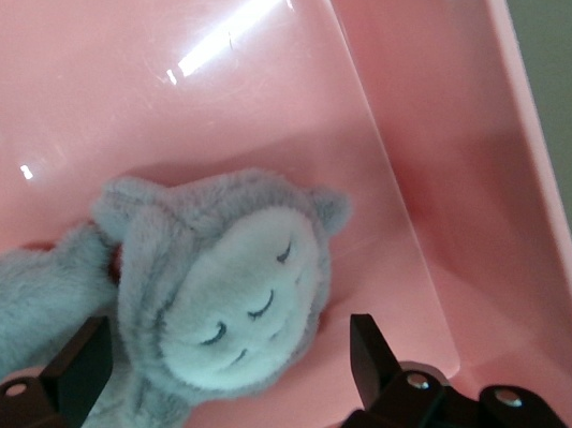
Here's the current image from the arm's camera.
As viewed by the camera, the pink bin at (177, 47) sits, relative to the gripper fingers, on the left.
The way the pink bin at (177, 47) must go, vertically in the frame, to land at the grey plush toy is down.
